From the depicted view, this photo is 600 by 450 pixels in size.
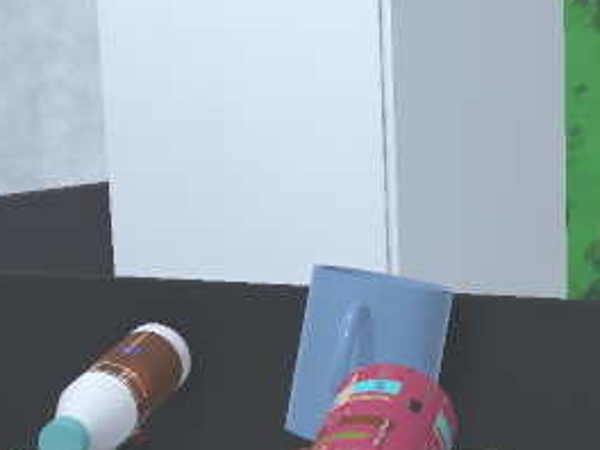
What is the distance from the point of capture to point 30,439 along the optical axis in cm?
126.9

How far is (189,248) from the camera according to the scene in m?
1.476

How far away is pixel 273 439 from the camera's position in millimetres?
1202

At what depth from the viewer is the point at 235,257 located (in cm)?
144.2

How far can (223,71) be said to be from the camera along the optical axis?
1408mm

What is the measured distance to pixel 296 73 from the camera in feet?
4.452

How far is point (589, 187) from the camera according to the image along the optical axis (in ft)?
8.507
